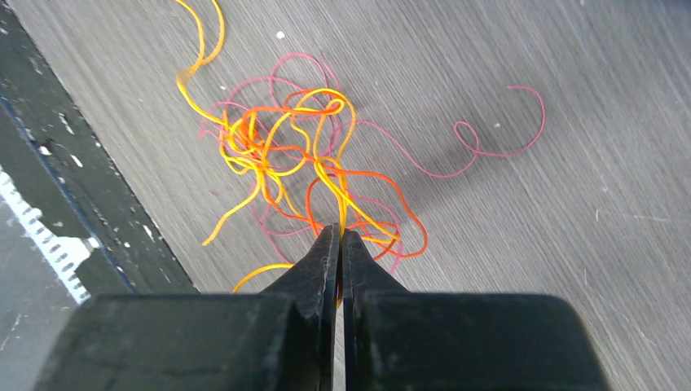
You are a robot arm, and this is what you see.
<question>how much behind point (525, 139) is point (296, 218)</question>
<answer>4.4 cm</answer>
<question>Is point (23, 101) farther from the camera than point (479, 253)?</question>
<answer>Yes</answer>
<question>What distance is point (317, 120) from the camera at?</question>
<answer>27.4 cm</answer>
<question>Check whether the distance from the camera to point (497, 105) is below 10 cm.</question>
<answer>No</answer>
